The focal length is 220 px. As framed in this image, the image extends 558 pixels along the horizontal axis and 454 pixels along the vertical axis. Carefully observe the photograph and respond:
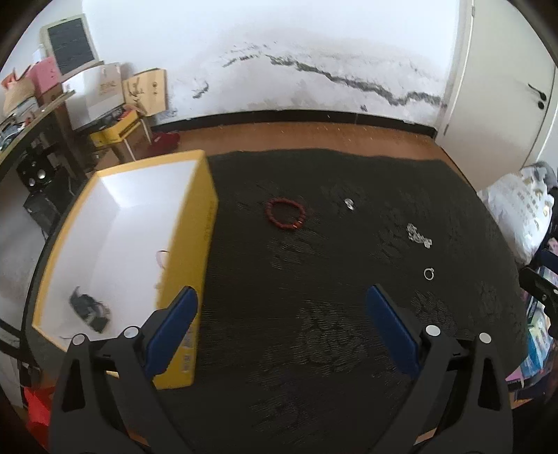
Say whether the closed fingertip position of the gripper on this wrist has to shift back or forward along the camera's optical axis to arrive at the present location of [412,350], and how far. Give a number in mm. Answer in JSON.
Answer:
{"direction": "back", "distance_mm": 72}

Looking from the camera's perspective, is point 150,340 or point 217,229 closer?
point 150,340

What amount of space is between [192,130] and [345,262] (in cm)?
164.3

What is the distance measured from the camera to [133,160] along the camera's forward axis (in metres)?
1.123

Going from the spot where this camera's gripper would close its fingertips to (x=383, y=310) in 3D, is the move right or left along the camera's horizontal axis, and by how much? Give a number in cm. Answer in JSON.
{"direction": "right", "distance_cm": 4.9}

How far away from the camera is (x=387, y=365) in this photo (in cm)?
20.3

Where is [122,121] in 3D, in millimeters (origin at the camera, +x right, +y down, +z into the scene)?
(-928, -617, 896)

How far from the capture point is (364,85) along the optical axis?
1.230 meters

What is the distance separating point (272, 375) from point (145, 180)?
1.177 ft

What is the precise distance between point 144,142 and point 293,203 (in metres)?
1.392

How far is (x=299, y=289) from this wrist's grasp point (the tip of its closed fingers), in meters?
0.154

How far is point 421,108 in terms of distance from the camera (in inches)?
51.19

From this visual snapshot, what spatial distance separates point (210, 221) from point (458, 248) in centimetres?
44.8

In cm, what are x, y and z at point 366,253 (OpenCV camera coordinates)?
(13.1, 4.1, 30.5)

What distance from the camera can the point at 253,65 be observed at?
3.725 feet

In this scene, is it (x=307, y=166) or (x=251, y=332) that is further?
(x=307, y=166)

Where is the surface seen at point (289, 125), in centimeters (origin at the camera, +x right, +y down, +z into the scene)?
(7.5, -73.7, 145.0)

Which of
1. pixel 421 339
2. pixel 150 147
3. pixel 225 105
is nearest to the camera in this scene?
pixel 421 339

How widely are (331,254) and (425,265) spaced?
0.539 ft

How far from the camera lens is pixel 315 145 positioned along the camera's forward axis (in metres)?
1.292

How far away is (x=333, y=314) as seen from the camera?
25.2 centimetres

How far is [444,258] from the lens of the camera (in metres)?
0.291

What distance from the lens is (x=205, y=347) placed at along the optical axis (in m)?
0.225

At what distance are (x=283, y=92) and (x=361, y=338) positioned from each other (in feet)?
5.023

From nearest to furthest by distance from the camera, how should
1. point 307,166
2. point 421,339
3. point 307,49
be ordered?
point 421,339
point 307,166
point 307,49

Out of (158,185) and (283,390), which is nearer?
(283,390)

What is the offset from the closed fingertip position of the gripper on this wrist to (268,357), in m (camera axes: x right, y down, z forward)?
(-0.013, 0.121, 0.089)
